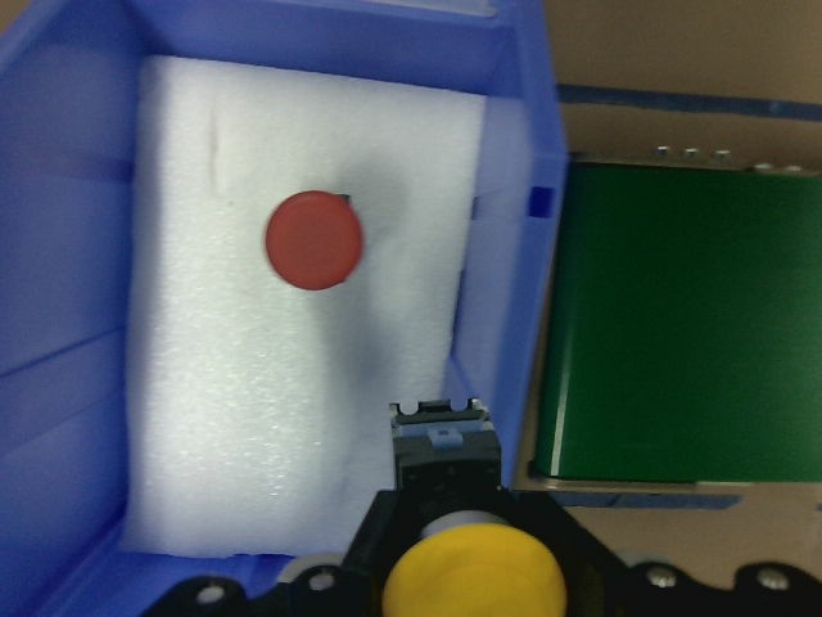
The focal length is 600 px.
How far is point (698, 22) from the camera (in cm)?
34.1
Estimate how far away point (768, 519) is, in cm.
38.5
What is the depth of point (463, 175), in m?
0.308
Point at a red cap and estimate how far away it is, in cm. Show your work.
Position in the image: (315, 230)
Edge pixels: (314, 190), (314, 289)
Apparent size = 289 - 190 = 99 px
Real size ~ 4.3 cm
Distance = focal length * real size / apparent size = 600 * 4.3 / 99 = 26.1 cm
